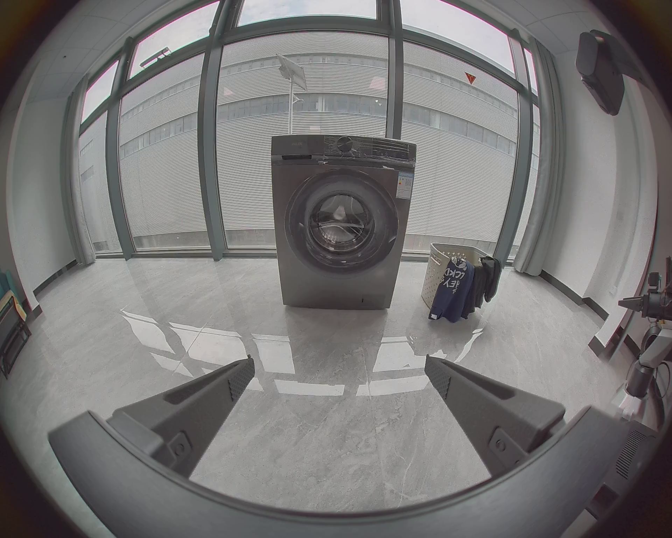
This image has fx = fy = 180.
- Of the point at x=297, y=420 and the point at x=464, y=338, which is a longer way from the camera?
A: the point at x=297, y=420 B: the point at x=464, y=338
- B
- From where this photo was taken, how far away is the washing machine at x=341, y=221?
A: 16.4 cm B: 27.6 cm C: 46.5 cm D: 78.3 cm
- D
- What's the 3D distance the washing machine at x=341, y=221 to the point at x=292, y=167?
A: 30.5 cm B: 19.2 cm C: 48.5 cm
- A
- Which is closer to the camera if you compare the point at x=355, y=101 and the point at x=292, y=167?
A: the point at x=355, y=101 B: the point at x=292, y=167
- B
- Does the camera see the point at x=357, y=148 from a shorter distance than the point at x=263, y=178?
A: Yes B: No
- A
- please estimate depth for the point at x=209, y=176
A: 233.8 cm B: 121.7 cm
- B
